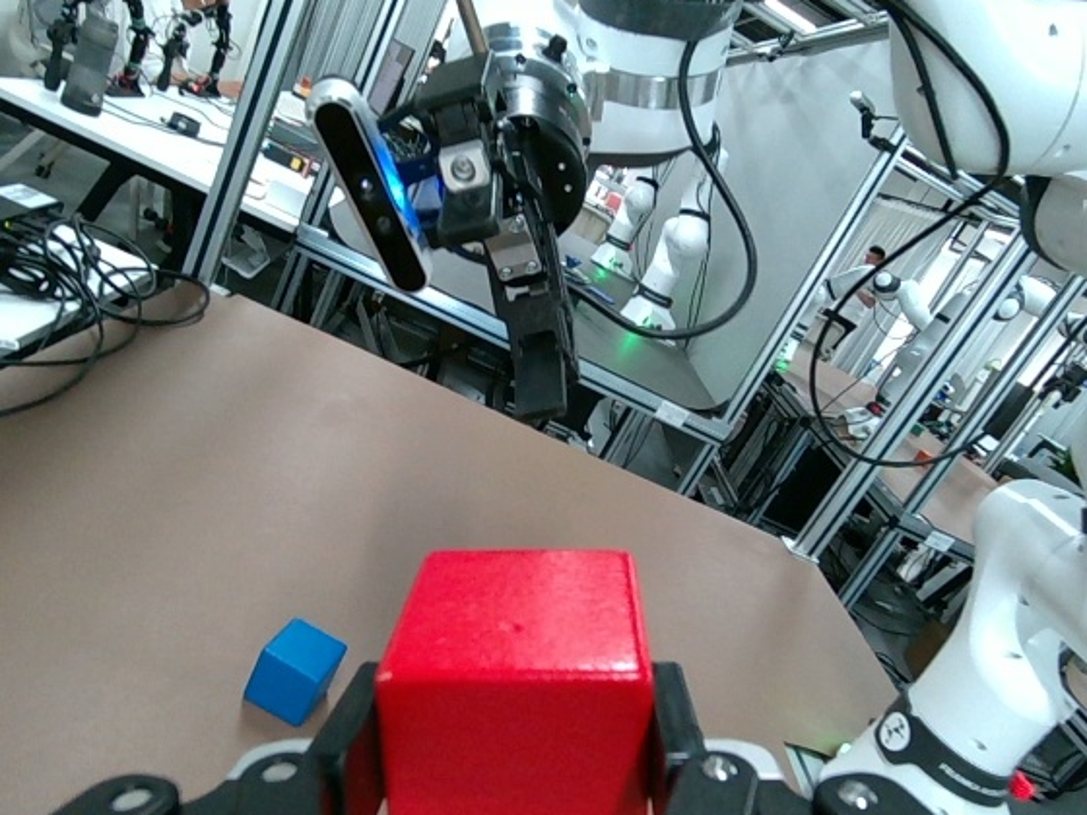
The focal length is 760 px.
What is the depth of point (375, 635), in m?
0.69
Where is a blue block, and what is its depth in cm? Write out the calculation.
Location: (297, 662)
Opposite edges: (260, 653), (326, 686)
Size in the image = √((326 − 260)² + (686 − 653)²) = 74 px
Actual size ≈ 5.4 cm
Depth = focal length × actual size / size in the image = 760 × 5.4 / 74 = 55.5 cm
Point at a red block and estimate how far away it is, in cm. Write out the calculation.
Location: (513, 672)
Opposite edges: (379, 713), (651, 713)
Size in the image = 651 − 379 = 272 px
Actual size ≈ 4.7 cm
Depth = focal length × actual size / size in the image = 760 × 4.7 / 272 = 13.1 cm
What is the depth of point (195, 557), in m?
0.67
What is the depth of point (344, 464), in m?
0.94
